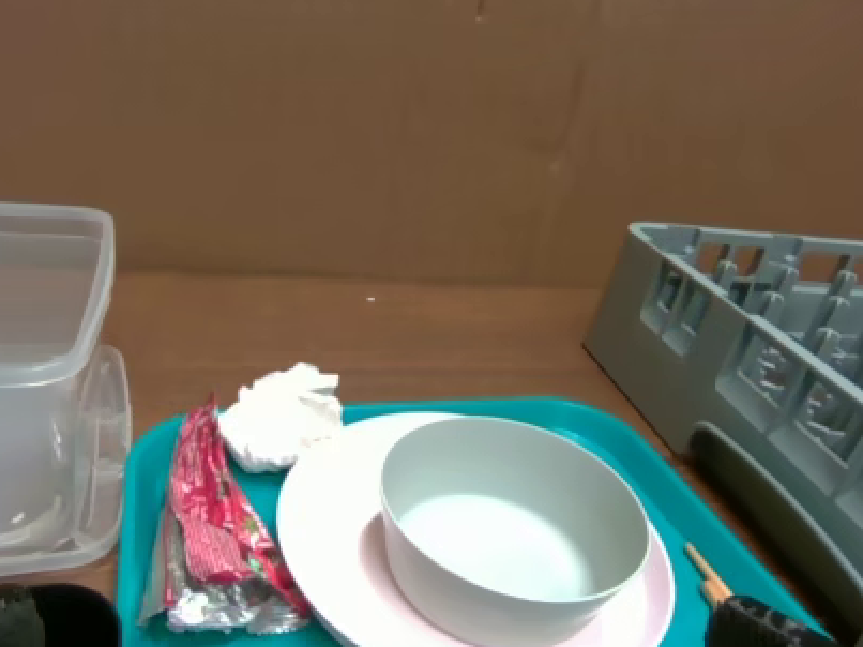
<question>What is the Euclidean distance from the gripper fingertips to the bowl at pixel (515, 515)?
a: 28.0 cm
b: 106.7 cm
c: 54.6 cm</question>
<answer>a</answer>
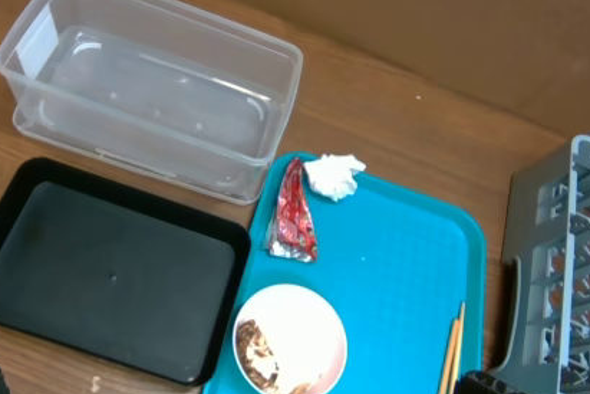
<question>What is the Euclidean distance from the gripper fingertips to the small pinkish bowl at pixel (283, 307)?
a: 42.4 cm
b: 73.3 cm</question>
<answer>a</answer>
